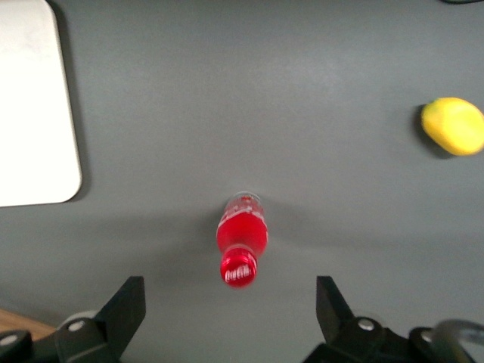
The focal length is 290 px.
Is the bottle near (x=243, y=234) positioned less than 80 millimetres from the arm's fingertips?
No

